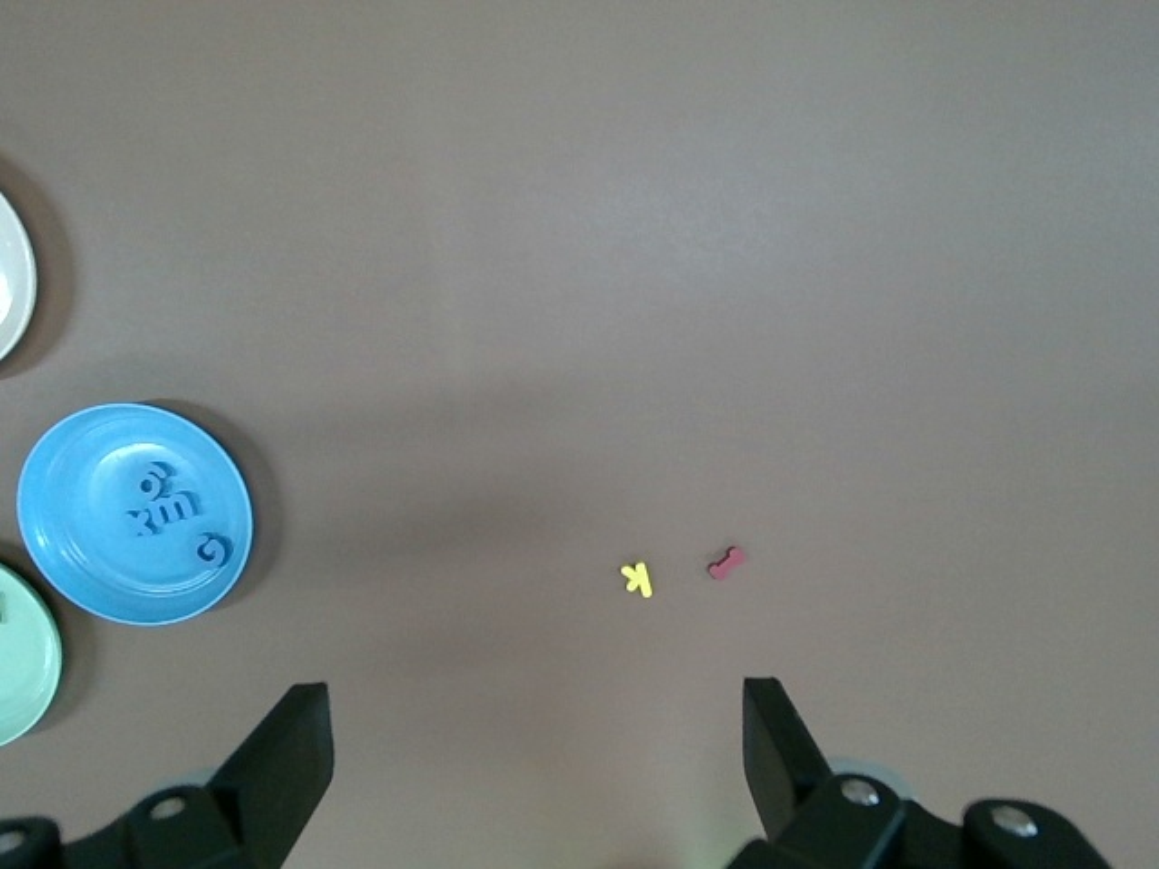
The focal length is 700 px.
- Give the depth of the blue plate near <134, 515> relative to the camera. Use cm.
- Close to 61.2 cm.
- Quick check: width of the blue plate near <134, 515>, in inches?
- 7.8 in or so.
